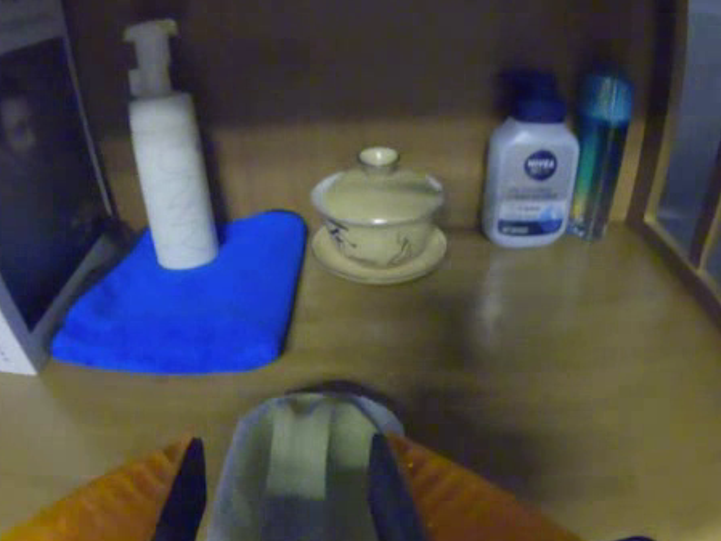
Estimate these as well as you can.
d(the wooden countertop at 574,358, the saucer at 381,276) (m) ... 0.13
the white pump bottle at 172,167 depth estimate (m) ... 0.30
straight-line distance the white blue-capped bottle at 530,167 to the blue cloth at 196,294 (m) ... 0.23
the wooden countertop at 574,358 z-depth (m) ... 0.27
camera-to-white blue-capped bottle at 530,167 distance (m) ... 0.32
